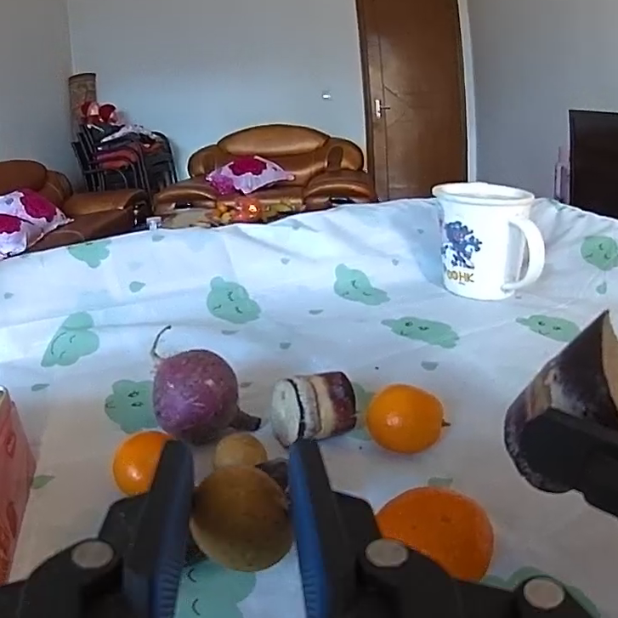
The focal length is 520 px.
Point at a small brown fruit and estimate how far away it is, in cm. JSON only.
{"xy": [240, 449], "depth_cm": 23.9}
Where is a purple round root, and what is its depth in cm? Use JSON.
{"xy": [194, 395], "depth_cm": 26.1}
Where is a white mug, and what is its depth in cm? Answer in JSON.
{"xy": [485, 252], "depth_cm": 42.3}
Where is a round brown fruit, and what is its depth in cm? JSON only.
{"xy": [240, 530], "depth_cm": 11.1}
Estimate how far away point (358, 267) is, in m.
0.503
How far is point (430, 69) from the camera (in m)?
3.815
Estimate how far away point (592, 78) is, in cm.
193.5
